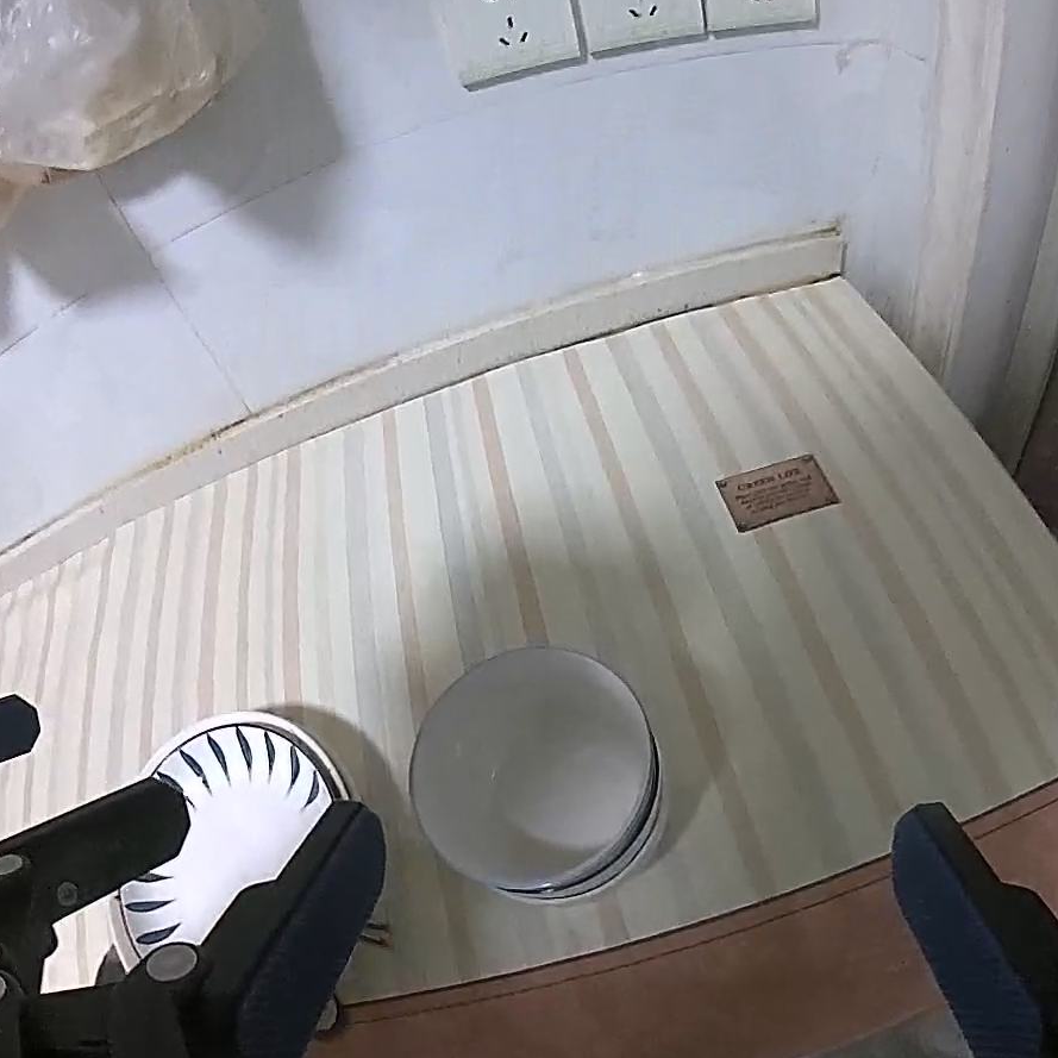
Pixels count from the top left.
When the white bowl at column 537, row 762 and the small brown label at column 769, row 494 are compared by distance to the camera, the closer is the white bowl.
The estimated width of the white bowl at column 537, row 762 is 11cm.
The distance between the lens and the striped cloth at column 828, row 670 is 42cm.
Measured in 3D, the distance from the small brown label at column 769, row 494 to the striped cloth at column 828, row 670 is 14cm.
